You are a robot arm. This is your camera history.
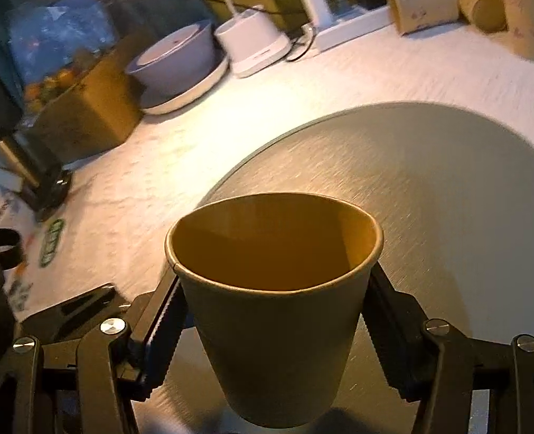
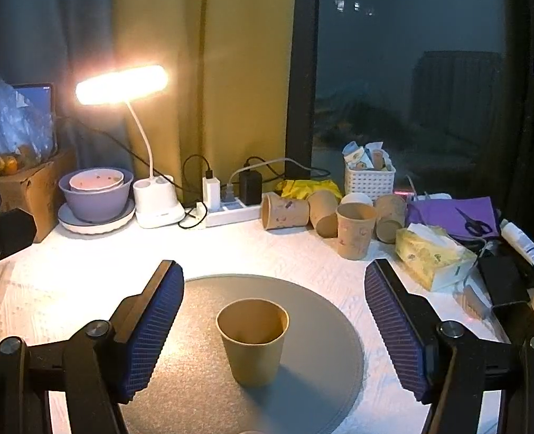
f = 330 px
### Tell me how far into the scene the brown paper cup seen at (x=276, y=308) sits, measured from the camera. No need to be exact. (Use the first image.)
It's roughly 77 mm from the lens.

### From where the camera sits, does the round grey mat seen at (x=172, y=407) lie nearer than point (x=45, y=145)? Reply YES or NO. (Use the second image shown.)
YES.

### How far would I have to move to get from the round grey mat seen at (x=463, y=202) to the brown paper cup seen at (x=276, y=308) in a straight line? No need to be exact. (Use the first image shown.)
It comes to 169 mm.

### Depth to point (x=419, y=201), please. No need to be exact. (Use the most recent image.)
Looks like 651 mm.

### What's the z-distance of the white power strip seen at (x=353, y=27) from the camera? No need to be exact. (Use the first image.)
About 391 mm.

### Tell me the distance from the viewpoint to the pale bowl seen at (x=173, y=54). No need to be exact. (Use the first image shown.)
About 419 mm.

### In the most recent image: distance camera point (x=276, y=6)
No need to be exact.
It's 524 mm away.

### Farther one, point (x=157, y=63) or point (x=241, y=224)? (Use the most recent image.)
It would be point (x=241, y=224).

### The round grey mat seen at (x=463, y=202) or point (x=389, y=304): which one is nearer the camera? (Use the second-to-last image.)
It looks like point (x=389, y=304) is nearer.

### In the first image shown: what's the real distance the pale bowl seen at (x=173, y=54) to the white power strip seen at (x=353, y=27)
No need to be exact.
About 264 mm apart.

